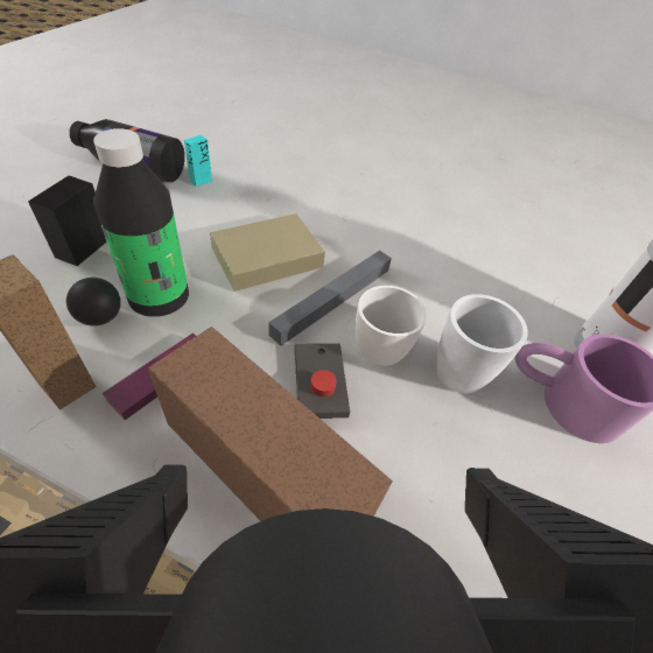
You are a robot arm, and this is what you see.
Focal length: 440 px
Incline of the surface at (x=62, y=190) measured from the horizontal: 0°
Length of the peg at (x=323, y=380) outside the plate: 9 millimeters
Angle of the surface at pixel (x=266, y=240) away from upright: 90°
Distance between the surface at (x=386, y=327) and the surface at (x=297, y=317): 86 millimeters
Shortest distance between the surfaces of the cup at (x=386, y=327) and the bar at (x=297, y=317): 35 millimeters
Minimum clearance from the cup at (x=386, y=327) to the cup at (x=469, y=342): 16 millimeters
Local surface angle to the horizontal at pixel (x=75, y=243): 89°
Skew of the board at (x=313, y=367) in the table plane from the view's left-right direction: 85°
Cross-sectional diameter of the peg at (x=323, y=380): 21 millimeters
